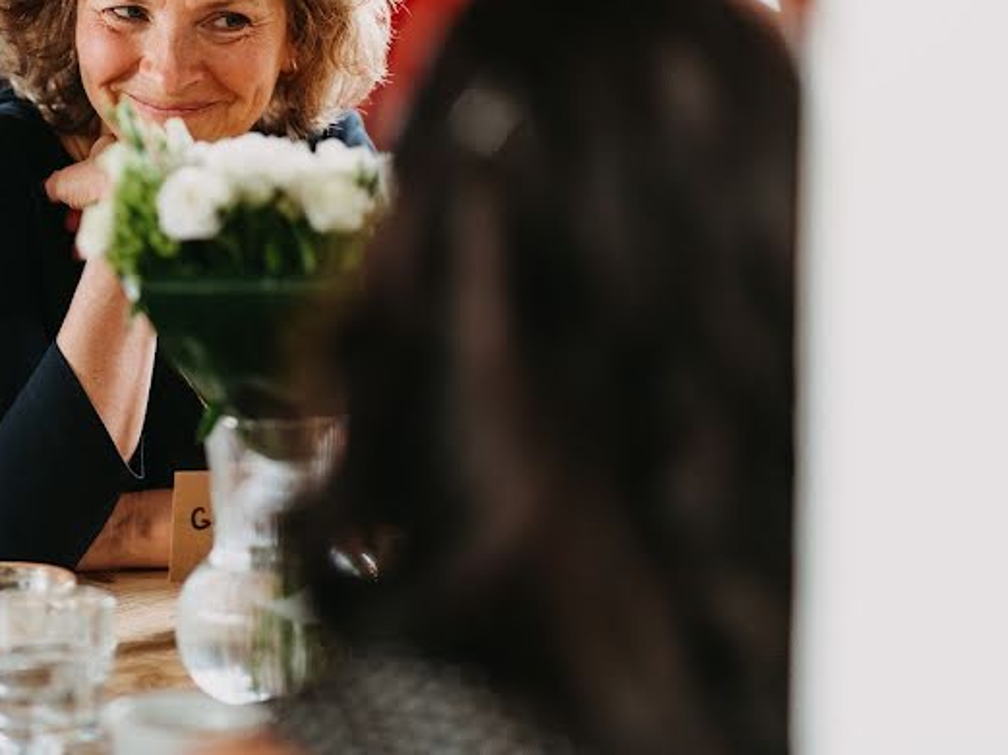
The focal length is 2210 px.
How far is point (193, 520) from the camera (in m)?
1.793
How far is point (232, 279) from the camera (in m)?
1.488
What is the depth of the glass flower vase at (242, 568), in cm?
152.8
